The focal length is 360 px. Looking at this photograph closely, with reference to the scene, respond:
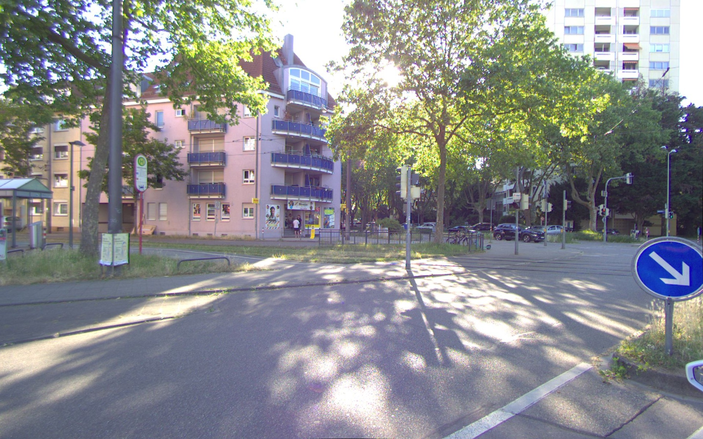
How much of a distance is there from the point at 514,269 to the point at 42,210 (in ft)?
149

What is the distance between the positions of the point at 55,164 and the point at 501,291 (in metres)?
44.8

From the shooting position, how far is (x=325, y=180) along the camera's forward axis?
35.6m

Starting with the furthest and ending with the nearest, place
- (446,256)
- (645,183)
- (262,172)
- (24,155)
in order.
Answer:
(645,183), (24,155), (262,172), (446,256)

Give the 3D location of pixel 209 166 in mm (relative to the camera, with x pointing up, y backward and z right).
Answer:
(4844, -32417, -12964)

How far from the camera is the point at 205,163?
105 feet

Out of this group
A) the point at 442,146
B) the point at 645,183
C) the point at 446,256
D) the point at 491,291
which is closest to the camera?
the point at 491,291

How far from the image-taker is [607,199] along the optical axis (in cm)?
5186

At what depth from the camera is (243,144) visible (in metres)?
31.1

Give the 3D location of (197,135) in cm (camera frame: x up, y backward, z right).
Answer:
(760, -3279, -1423)

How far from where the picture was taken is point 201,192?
3147cm

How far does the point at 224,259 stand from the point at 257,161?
1991 centimetres

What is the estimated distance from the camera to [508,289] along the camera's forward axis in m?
8.49

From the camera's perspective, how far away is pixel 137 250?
13.6 m

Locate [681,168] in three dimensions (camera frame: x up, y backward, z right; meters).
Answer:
(6.37, -44.04, 39.93)

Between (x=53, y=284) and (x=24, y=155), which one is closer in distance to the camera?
(x=53, y=284)

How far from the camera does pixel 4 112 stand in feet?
105

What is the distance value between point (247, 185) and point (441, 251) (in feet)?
63.0

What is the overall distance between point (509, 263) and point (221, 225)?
82.5 feet

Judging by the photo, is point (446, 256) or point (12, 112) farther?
point (12, 112)

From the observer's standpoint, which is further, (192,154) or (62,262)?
(192,154)

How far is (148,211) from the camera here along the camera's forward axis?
111 feet

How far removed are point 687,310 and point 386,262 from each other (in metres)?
9.36
